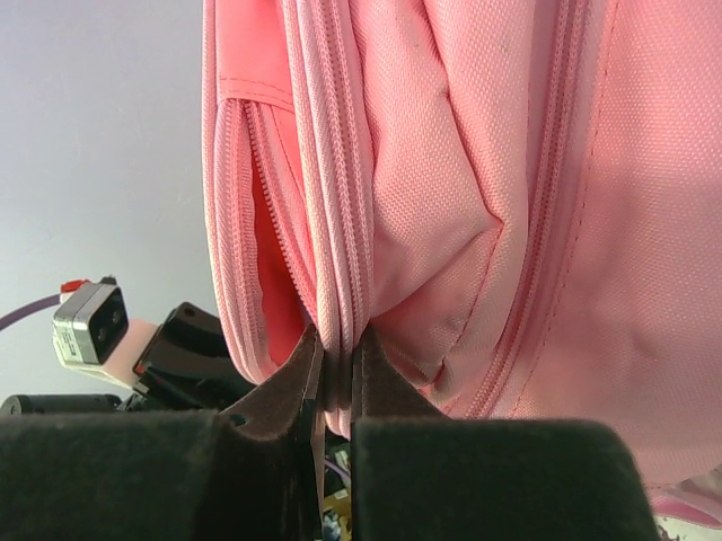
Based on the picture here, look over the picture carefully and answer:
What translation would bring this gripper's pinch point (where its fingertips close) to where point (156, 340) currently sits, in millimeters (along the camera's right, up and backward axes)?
(-142, -28, -163)

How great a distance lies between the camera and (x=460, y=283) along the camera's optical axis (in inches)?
5.14

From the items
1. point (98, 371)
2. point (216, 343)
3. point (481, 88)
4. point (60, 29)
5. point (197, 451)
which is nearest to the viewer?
point (197, 451)

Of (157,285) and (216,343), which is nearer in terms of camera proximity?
(216,343)

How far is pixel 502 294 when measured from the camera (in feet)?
0.434

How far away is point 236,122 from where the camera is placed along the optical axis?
118 mm

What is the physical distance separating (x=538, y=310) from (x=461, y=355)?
3.1 centimetres

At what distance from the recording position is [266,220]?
12.9 cm

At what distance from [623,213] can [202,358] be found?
27.5 centimetres

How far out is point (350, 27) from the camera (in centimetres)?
10.6

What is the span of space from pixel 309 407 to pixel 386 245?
0.050 m

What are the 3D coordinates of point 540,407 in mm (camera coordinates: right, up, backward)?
(64, -49, -160)

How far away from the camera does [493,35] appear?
0.103 m

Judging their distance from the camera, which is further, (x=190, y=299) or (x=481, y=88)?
(x=190, y=299)

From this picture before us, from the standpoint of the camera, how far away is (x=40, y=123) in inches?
22.75

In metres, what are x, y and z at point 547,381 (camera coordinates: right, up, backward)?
(0.064, -0.038, -0.154)

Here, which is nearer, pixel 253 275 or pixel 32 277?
pixel 253 275

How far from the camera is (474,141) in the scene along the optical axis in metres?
0.112

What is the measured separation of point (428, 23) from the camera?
0.108m

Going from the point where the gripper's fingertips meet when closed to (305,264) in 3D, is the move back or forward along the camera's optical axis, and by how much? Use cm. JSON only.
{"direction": "back", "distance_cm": 2.6}

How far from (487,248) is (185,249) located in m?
0.661

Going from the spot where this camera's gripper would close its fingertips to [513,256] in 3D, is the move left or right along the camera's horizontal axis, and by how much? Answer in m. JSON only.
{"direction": "right", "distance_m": 0.049}

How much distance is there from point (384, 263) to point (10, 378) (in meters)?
0.819

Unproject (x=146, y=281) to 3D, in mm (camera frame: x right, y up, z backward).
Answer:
(-349, -12, -702)

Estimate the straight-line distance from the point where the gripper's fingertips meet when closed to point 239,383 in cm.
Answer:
19.5

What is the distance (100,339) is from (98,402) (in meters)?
0.075

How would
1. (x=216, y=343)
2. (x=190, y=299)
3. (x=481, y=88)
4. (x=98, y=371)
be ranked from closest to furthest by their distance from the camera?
(x=481, y=88), (x=98, y=371), (x=216, y=343), (x=190, y=299)
